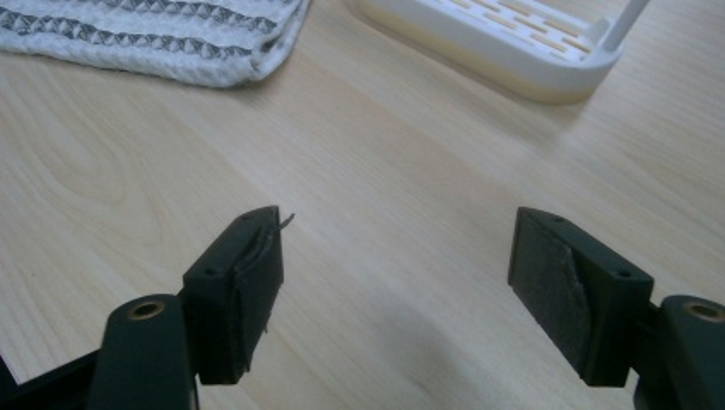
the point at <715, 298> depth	15.3 cm
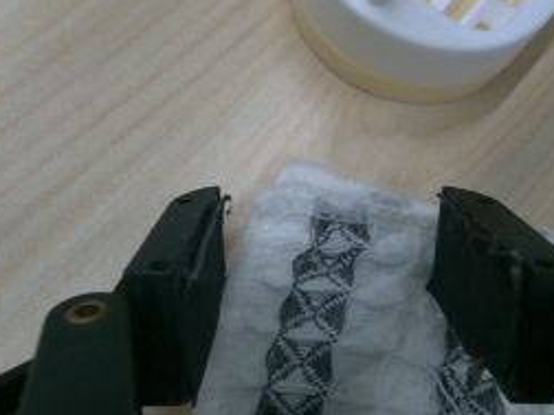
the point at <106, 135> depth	12.0 cm
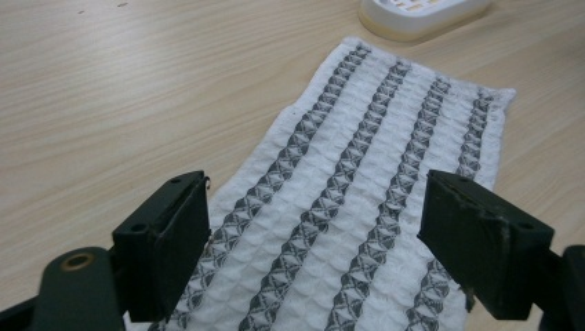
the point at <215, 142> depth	19.1 cm
